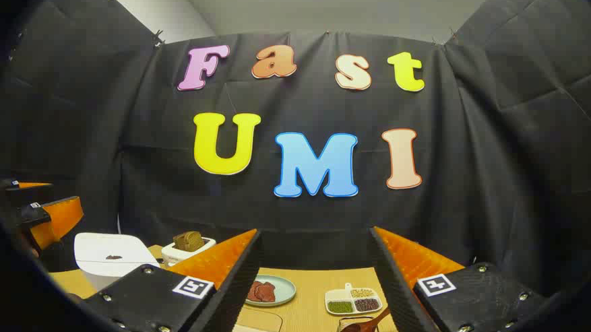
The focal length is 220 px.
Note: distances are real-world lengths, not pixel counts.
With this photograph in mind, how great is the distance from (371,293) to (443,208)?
55.3 cm

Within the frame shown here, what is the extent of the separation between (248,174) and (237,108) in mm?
354

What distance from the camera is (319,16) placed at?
75.34 inches

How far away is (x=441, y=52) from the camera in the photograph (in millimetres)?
905

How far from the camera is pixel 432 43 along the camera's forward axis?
3.094 feet

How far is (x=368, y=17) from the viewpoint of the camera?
1.774 meters

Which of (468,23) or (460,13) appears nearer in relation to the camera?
(468,23)

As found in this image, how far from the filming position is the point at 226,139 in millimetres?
939

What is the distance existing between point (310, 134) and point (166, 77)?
0.899m

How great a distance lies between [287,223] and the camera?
0.889m

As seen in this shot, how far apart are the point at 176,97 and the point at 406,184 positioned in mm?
1225

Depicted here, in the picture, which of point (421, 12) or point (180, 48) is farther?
point (421, 12)

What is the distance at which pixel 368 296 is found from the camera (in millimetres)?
525

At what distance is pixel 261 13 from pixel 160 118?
2.072 metres

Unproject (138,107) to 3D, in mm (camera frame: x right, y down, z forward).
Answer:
(-919, -337, 959)

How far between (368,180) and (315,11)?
2239 mm

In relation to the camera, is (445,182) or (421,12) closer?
(445,182)

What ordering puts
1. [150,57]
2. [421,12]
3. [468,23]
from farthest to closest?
1. [421,12]
2. [150,57]
3. [468,23]

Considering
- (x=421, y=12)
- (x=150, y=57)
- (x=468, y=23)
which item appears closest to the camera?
(x=468, y=23)

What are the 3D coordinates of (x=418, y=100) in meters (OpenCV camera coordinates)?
(0.618, -0.359, 0.911)

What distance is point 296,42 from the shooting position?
3.234ft

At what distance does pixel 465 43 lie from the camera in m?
0.685

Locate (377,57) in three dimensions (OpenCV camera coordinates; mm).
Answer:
(428, -646, 954)
